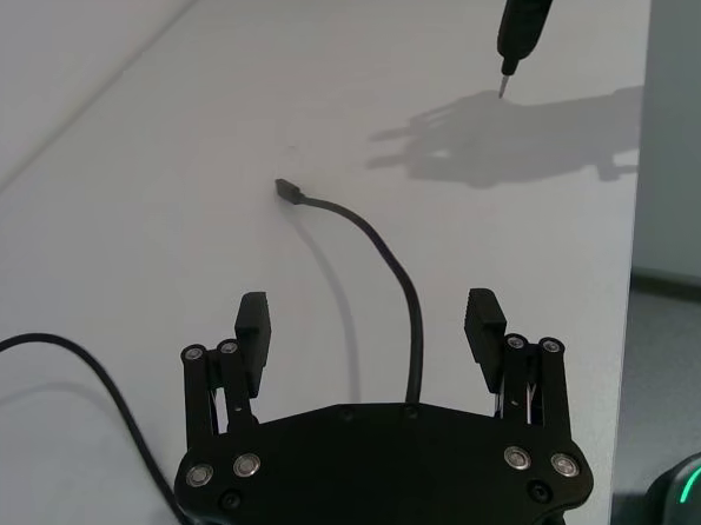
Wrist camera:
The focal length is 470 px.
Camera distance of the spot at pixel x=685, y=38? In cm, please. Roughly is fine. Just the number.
69

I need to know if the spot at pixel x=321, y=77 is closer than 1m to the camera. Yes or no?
yes

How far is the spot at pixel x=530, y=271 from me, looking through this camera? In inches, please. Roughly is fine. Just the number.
10

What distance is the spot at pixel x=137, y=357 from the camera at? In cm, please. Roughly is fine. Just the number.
29

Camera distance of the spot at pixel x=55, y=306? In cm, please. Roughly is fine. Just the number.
33

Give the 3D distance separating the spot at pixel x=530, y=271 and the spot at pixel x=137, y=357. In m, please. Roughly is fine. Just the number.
0.25

